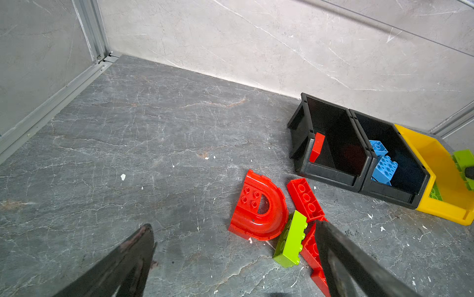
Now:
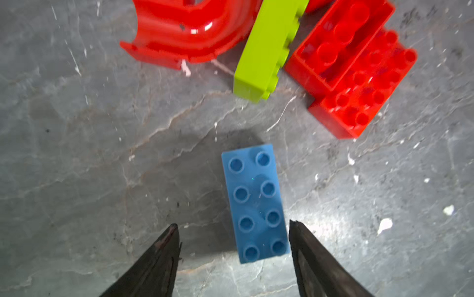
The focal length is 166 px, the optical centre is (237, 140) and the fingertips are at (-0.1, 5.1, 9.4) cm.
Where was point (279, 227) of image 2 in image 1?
out of view
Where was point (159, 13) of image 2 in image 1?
[243, 212]
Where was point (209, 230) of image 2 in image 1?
out of view
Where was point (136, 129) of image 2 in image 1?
[221, 271]
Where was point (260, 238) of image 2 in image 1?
out of view
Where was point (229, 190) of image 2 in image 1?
out of view
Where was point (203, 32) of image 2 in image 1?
[261, 225]
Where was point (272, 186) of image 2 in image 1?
out of view
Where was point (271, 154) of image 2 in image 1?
out of view
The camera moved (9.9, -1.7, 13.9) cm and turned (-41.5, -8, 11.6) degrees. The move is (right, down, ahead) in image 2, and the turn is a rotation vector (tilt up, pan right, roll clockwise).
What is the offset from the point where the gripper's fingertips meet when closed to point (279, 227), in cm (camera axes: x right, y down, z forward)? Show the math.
In image 1: out of view, so can't triangulate
Depth ≈ 9.6 cm
Right of the camera ≈ 2.4 cm
Down from the camera ≈ 4.7 cm
From the fingertips = (right, down, depth) - fingertips = (2.4, 4.7, 9.6) - (-0.1, 5.1, 9.4) = (2.5, -0.4, 0.2) cm
Would closing now pinch that exact spot? maybe
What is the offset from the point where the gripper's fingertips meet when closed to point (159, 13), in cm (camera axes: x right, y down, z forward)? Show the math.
In image 1: (243, 212)
Lens distortion: small
Without the rotation = (243, 212) rotated by (41.5, 8, -11.6) degrees = (268, 81)
Disparity in x = 268 - 159 = 109 px
Pixels from centre = 268 - 237 = 31 px
Depth = (focal length · move right - pixels from centre · move ahead) / disparity = (166 · 9.9 - 31 · 13.9) / 109 = (1643.4 - 430.9) / 109 = 1212.5 / 109 = 11.1 cm
Right of the camera ≈ -5.2 cm
Down from the camera ≈ -7.9 cm
From the fingertips = (right, down, depth) - fingertips = (-5.2, -7.9, 11.1) - (-0.1, 5.1, 9.4) = (-5.1, -13.0, 1.7) cm
Would closing now pinch that exact spot? no
